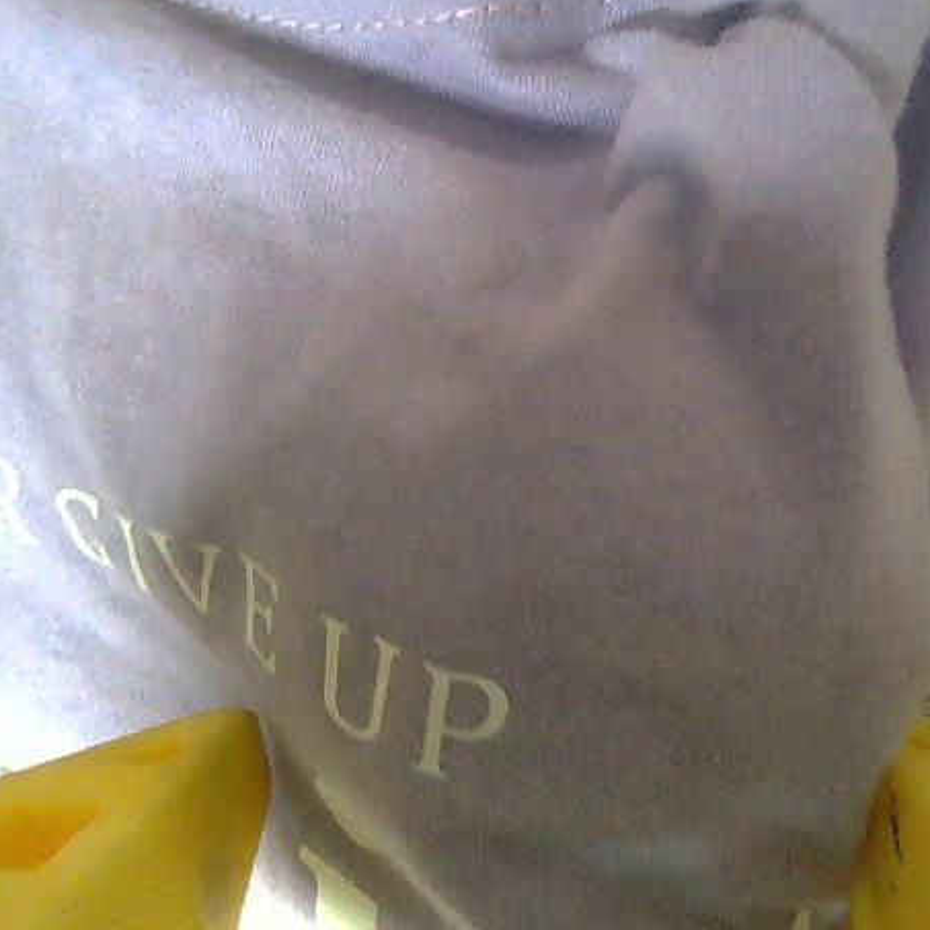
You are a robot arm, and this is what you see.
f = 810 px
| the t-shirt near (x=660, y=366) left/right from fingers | right 1.1 cm |
